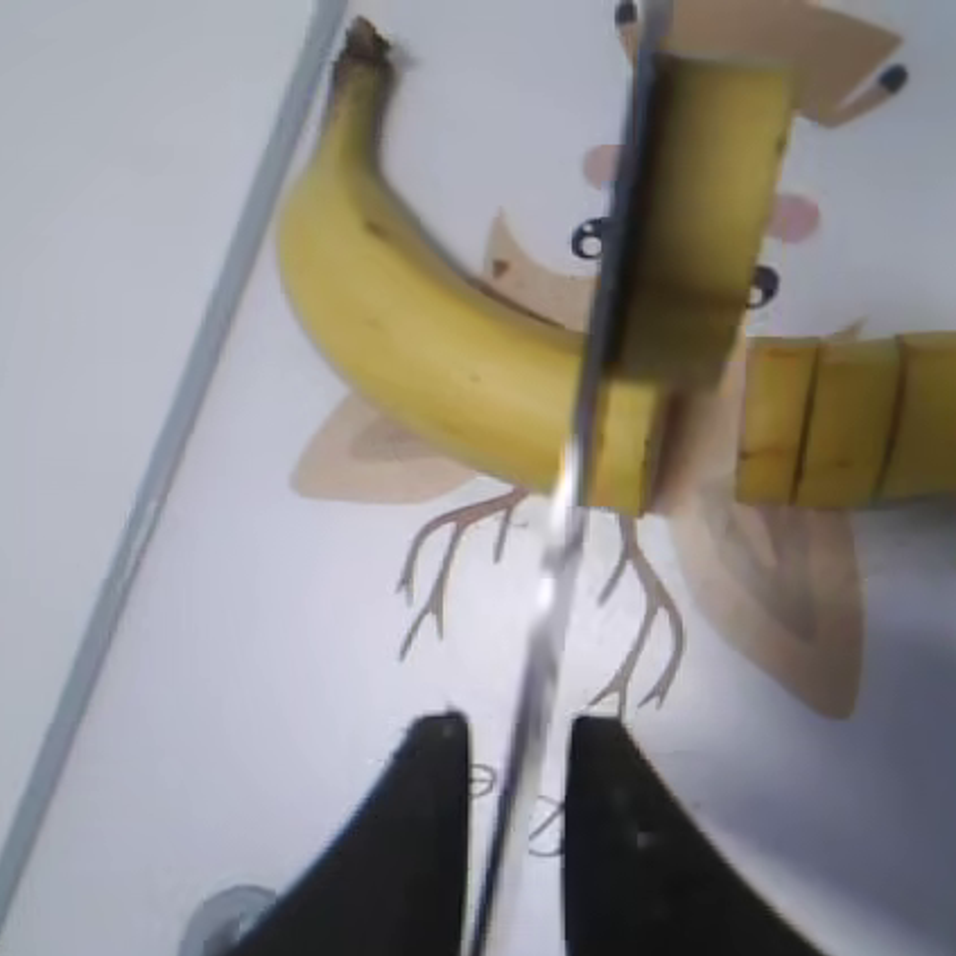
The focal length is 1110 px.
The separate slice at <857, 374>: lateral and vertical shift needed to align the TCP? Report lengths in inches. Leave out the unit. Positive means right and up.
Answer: (+2.4, +0.9)
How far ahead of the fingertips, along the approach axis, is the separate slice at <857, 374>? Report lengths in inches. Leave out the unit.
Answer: 3.9
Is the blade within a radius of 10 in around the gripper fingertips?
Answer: Yep.
